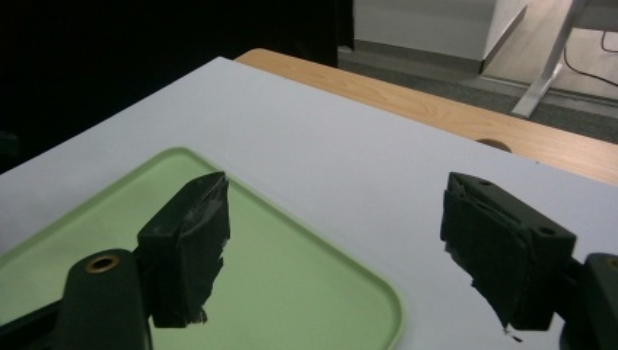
How far does the camera sit from point (341, 108)? Use millimeters.
Answer:
477 mm
What's the camera's distance to point (247, 257)? Use millimeters.
Answer:
320 mm
Of point (305, 130) and point (416, 67), which has the smaller depth?
Answer:
point (305, 130)
How much distance separates the camera from point (248, 312)? Use millimeters.
Answer:
281 mm
Between point (235, 83) and point (373, 320), what's the distance? Use millimeters.
Answer:
463 mm
Tell me the distance from the viewpoint to point (373, 320). Use millimeters.
Answer:
260 mm
How far off is point (235, 83) from whoever took this picture? Use millimeters.
Answer:
574 mm
Using depth, how far is point (416, 67) from point (248, 312)? Use millimeters.
Answer:
1705 mm
